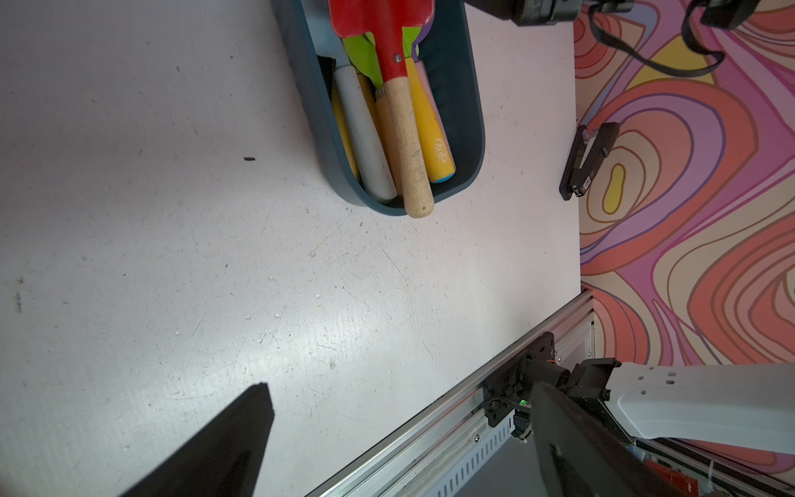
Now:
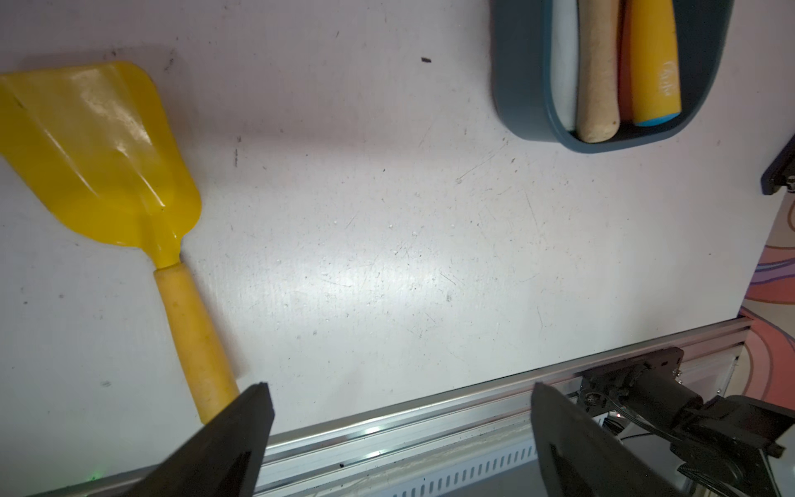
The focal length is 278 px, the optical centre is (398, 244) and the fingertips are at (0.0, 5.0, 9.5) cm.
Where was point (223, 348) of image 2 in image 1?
out of view
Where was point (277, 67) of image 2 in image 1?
[65, 195]
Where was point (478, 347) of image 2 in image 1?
[377, 400]
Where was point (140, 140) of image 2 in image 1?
out of view
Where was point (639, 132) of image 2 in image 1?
[441, 187]
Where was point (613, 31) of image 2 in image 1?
[414, 129]
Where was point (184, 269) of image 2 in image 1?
out of view
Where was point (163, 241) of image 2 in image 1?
out of view
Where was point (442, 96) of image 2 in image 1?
[274, 185]
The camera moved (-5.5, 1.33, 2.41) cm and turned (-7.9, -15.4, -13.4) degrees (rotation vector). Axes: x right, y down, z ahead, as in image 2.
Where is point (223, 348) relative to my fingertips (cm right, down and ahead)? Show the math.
Match in image 1: out of view, so can't triangulate
Depth by eye: about 20.4 cm
Right of the camera: about -12.9 cm
Down from the camera: about 7.1 cm
Offset = (right, down, depth) - fingertips = (-12.9, 7.1, 20.4) - (0.0, 5.0, 9.5) = (-12.9, 2.1, 10.9) cm
Between the fingers? no
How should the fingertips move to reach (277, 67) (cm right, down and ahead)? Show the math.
Match in image 1: (65, 195)
Lens distortion: small
Without the rotation = (65, 195) rotated by (7.9, 15.4, 13.4) degrees = (214, 115)
Disparity in x = 214 - 277 = -63 px
Pixels from centre = 214 - 398 = -184 px
Depth = (focal length * move right - pixels from centre * move ahead) / disparity = (278 * (-5.5) - (-184) * 2.41) / (-63) = (-1529 - (-443.44)) / (-63) = -1085.56 / (-63) = 17.2 cm
Right of the camera: about -7.6 cm
Down from the camera: about -10.2 cm
Offset = (right, down, depth) - fingertips = (-7.6, -10.2, 17.2) - (0.0, 5.0, 9.5) = (-7.6, -15.2, 7.7) cm
Between the fingers? no
